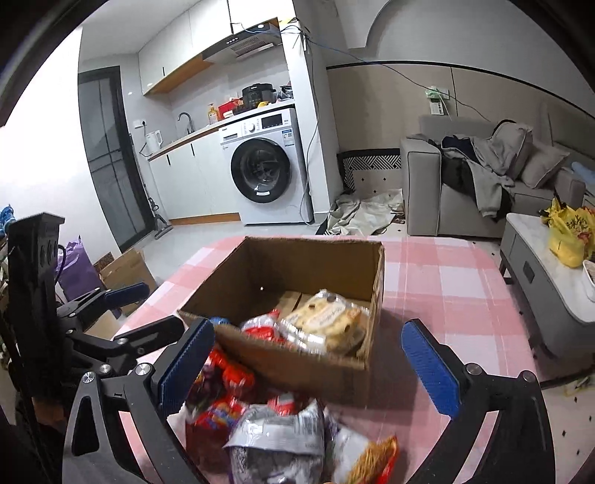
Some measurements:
Give the depth of the spot at [262, 217] relative to the camera. No need to be exact.
84 inches
Give the depth of the spot at [419, 229] relative to the camera. No need to be exact.
56 inches
Give the depth of the spot at [166, 287] relative to the camera. No need to be exact.
20 inches
Give the depth of the spot at [225, 264] relative to the camera. No need to be exact.
13 inches
Give the depth of the spot at [488, 177] relative to the camera. No need to be exact.
39 inches
Give the depth of the spot at [210, 334] relative to the camera. No need to be exact.
4 inches
